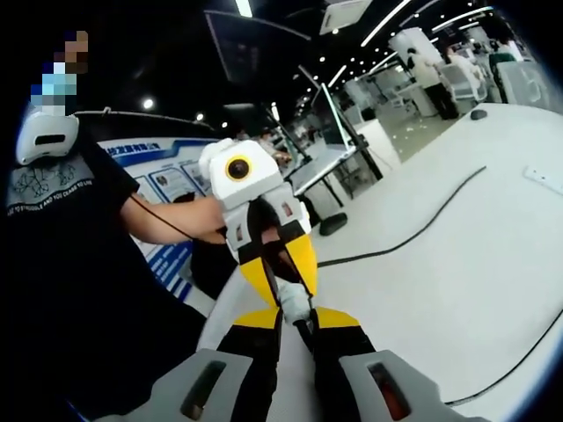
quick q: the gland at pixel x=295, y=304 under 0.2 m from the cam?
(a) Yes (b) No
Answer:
(a) Yes
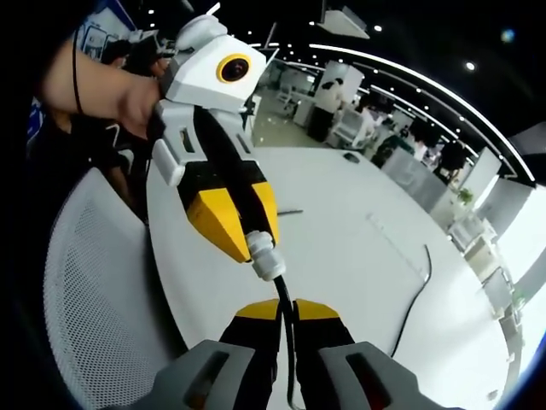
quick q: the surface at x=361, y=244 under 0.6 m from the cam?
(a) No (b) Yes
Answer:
(b) Yes
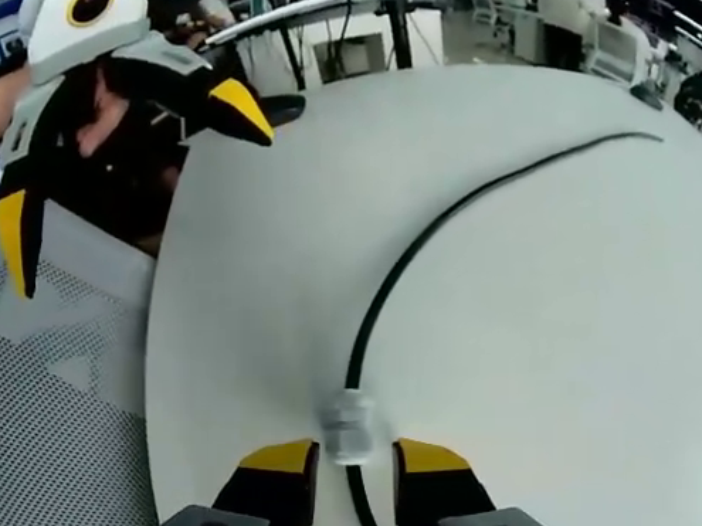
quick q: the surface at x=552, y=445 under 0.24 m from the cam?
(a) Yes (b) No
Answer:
(a) Yes
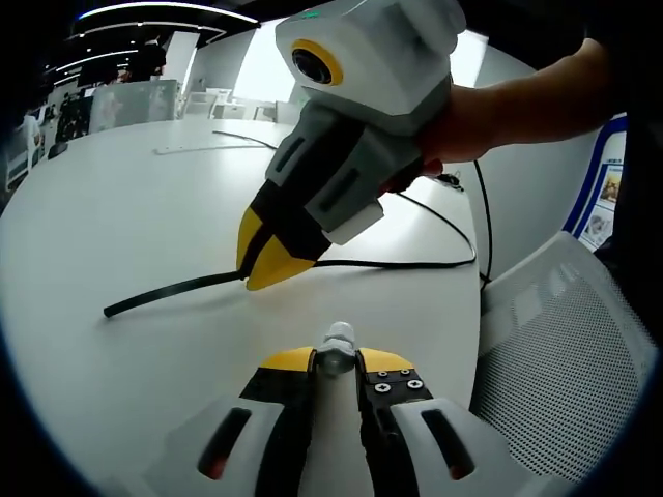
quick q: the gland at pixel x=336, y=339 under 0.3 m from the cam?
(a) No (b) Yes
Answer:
(b) Yes
